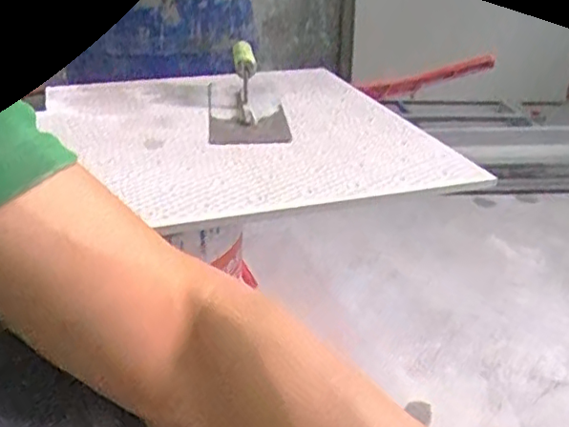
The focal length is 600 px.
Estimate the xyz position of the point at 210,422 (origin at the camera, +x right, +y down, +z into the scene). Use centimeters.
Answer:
(-2.9, 8.2, 23.4)

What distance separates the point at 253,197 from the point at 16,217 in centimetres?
41.4

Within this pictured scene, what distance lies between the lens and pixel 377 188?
25.00 inches

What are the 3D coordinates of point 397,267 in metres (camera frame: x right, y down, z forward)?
(0.214, 0.102, 1.134)

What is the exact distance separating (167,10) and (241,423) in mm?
1322

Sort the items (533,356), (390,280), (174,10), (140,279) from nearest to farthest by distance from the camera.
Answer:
1. (140,279)
2. (533,356)
3. (390,280)
4. (174,10)

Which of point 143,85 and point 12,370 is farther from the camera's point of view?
point 143,85

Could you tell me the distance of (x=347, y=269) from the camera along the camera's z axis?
1.197m

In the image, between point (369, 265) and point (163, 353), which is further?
point (369, 265)

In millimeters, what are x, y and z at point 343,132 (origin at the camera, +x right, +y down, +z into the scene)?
(75, -104, 766)

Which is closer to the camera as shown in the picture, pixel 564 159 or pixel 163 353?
pixel 163 353

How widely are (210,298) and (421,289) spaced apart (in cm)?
89.7

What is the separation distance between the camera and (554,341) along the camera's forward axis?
958mm

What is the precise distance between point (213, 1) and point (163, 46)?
0.160 metres

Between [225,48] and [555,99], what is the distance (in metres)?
0.911

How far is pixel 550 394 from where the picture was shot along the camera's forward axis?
2.855 feet

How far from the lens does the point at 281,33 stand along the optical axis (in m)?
2.025

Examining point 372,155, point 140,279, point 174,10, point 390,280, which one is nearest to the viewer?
point 140,279

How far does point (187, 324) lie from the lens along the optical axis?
24.5cm

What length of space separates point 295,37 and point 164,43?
69.9cm

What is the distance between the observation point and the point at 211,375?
0.239 metres

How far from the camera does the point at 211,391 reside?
9.35 inches

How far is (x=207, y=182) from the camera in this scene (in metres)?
0.662
